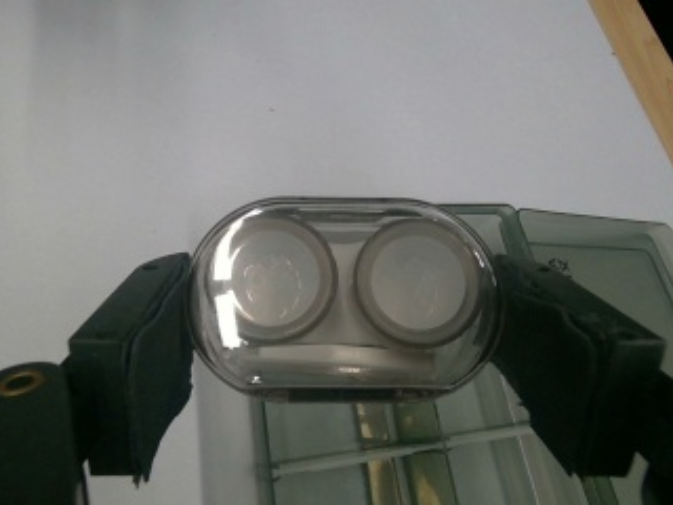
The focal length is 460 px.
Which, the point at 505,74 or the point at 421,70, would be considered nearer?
the point at 421,70

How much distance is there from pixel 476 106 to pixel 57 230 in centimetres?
25.8

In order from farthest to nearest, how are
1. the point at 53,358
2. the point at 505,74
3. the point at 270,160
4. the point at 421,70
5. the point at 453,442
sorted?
the point at 505,74 > the point at 421,70 > the point at 270,160 > the point at 453,442 > the point at 53,358

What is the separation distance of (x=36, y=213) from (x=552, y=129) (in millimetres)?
314

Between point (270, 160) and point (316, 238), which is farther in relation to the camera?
point (270, 160)

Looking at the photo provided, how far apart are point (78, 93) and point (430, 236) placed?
21.7 cm

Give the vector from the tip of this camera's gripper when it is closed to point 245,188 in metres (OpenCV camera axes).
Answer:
(-0.046, -0.039, 0.117)

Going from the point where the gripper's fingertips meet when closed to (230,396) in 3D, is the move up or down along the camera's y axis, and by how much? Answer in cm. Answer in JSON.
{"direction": "down", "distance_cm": 5.4}

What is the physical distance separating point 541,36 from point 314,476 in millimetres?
351

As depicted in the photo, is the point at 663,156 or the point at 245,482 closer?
the point at 245,482

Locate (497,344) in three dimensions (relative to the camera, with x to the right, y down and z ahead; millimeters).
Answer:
(29, 17, 86)

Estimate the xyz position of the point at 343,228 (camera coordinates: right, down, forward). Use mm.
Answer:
(1, -4, 83)

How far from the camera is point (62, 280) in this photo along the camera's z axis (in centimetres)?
18.4

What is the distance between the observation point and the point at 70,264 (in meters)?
0.188

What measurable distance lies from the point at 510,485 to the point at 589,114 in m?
0.260

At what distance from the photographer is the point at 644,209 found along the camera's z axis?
1.039 ft

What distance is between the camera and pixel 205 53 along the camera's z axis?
10.06 inches

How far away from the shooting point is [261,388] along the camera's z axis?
0.075m

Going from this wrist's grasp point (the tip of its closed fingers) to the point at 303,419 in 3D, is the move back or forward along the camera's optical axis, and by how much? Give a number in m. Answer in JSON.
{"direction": "forward", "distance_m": 0.081}

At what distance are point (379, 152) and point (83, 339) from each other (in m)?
0.226

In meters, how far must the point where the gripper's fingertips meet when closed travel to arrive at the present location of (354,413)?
0.109

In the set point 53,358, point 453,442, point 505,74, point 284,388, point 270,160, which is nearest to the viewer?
point 284,388

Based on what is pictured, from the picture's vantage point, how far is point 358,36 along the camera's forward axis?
0.300 m

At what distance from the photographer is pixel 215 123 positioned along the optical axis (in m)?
0.239

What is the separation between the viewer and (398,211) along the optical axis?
8.4cm

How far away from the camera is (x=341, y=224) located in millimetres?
83

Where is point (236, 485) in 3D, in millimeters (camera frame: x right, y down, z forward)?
(-39, 92, 177)
